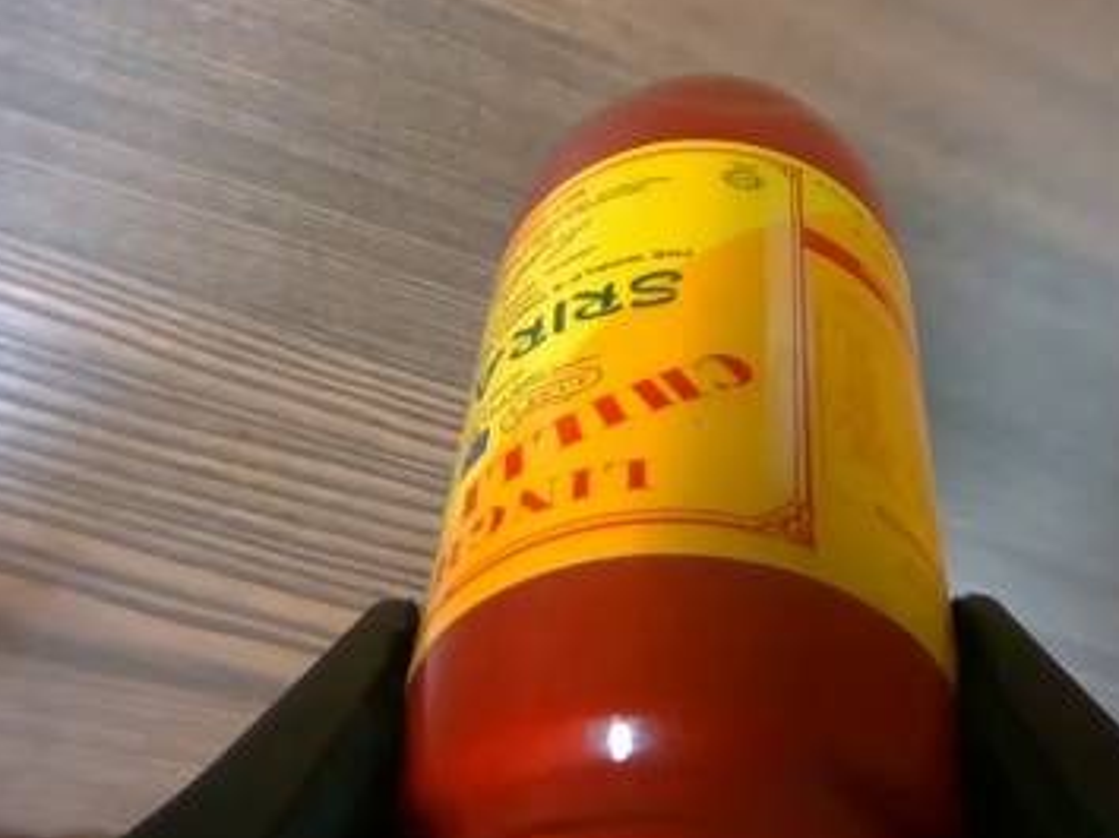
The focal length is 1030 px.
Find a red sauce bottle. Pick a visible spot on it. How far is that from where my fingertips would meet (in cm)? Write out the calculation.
Where the fingertips would meet: at (676, 656), depth: about 9.5 cm
Red sauce bottle: at (687, 671), depth: about 7.6 cm
Ahead = object depth - fingertip depth = 7.6 - 9.5 = -1.9 cm
Right of the fingertips: about 0.1 cm
Down from the fingertips: about -0.6 cm
Total distance = sqrt(ahead^2 + right^2 + down^2) = sqrt((-1.9)^2 + 0.1^2 + (-0.6)^2) = 2.0 cm
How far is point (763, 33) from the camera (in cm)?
34.4
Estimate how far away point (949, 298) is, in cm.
38.5
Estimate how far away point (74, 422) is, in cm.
33.6
